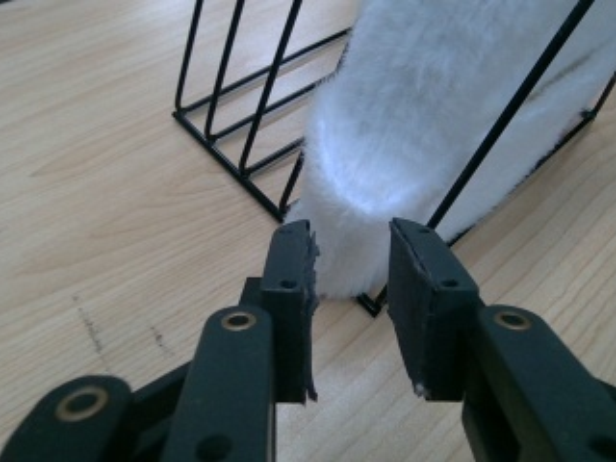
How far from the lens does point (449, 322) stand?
0.07 m

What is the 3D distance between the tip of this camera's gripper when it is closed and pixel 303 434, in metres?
0.08

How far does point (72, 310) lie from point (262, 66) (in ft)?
0.60

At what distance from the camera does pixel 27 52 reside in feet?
0.90

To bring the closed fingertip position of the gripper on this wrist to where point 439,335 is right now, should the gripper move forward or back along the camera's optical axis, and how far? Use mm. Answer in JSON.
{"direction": "back", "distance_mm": 44}

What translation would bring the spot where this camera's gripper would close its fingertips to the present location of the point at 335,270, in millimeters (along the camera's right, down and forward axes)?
(1, 7, 41)

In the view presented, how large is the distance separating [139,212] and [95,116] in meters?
0.08

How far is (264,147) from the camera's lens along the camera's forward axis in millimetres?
229

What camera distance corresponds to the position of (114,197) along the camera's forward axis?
207 mm

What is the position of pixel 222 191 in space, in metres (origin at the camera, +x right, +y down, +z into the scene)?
(-0.043, -0.020, 0.211)

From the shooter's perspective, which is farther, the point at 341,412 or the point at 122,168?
the point at 122,168

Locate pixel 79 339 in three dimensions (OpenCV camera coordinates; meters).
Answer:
(-0.092, 0.044, 0.167)

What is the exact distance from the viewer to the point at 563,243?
0.649 feet

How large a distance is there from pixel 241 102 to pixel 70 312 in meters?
0.15

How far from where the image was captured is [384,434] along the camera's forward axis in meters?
0.15

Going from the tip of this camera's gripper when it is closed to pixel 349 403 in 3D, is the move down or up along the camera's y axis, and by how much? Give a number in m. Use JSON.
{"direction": "down", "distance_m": 0.057}

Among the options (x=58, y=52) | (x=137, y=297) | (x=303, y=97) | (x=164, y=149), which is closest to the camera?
(x=137, y=297)

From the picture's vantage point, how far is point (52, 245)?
0.626 feet

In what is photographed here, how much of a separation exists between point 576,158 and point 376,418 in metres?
0.18

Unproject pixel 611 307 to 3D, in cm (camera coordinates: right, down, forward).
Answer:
(13.2, 3.3, 18.0)

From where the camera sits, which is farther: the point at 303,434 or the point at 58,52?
the point at 58,52

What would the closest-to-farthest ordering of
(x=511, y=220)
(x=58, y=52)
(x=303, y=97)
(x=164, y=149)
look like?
(x=511, y=220) → (x=164, y=149) → (x=303, y=97) → (x=58, y=52)

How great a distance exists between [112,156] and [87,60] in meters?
0.09

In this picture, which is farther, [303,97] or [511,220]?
[303,97]

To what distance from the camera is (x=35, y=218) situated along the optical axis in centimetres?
19.9

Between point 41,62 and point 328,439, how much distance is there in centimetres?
28.3

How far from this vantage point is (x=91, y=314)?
173 millimetres
